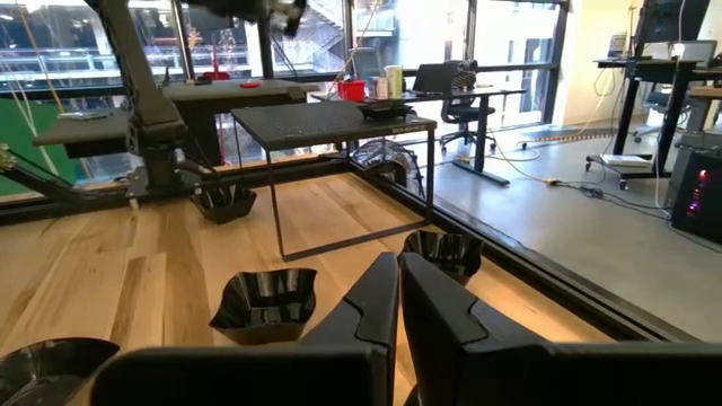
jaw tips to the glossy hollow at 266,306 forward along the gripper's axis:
20.3 centimeters
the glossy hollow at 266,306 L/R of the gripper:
Left
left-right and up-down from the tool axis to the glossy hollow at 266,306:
10.9 centimeters to the left, then 16.3 centimeters down
